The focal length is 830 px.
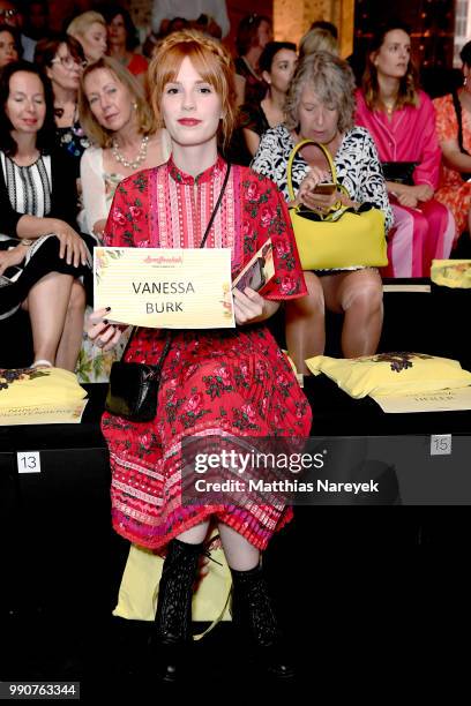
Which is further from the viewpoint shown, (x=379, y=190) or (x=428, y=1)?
(x=428, y=1)

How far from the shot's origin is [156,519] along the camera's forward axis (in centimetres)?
207

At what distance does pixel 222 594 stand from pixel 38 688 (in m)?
0.51

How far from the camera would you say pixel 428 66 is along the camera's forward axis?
7.20m

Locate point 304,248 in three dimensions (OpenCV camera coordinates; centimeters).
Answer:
(25, -38, 305)

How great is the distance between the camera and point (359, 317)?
3100 mm

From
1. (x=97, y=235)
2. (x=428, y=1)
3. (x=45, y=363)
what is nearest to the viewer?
(x=45, y=363)

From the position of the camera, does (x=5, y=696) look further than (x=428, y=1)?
No

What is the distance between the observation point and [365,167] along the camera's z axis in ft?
10.8

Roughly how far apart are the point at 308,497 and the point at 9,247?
166cm

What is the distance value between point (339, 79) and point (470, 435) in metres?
1.65

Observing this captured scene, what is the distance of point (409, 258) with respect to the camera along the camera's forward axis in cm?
400

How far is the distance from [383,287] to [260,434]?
1667mm

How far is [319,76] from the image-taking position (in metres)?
3.22

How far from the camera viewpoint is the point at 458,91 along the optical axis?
4348 mm

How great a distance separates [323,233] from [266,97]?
2044mm

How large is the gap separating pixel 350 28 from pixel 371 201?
4.74m

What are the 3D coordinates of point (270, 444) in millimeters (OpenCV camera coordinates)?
(85, 222, 2014)

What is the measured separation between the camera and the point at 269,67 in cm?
455

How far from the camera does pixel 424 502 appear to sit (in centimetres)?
232

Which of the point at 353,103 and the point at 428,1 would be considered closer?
the point at 353,103

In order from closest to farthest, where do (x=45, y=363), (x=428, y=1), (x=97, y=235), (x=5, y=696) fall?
(x=5, y=696), (x=45, y=363), (x=97, y=235), (x=428, y=1)

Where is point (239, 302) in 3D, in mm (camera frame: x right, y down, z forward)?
(10, -120, 1996)
